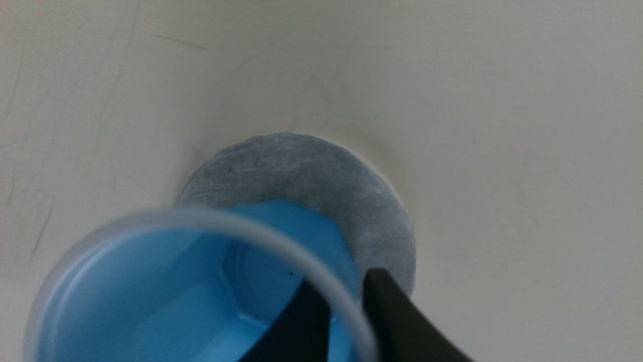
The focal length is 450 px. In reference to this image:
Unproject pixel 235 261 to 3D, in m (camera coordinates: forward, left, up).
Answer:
(0.159, 0.028, -0.028)

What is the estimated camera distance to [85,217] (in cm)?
16.7

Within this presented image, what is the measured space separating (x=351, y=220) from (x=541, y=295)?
0.067 metres

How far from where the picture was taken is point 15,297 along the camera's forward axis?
17.4 centimetres

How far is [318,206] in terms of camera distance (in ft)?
0.495

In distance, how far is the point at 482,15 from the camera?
143 millimetres

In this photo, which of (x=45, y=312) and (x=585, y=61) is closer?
(x=585, y=61)

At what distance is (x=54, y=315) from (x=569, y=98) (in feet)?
0.642

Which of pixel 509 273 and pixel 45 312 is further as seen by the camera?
pixel 45 312

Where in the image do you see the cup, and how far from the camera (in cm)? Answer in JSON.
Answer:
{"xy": [172, 292], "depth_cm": 15.3}

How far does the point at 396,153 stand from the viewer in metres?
0.151

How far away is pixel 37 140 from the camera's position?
16.6 centimetres

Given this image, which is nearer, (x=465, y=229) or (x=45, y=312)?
(x=465, y=229)

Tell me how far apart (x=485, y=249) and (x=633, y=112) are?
0.062m

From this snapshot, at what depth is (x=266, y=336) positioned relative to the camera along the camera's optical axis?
0.084m

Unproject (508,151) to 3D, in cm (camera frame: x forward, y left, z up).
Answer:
(14.7, -6.3, 1.0)

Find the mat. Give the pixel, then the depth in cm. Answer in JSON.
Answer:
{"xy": [300, 181], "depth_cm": 15.1}

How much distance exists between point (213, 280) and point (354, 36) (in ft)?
0.314

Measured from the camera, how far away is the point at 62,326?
0.152 m
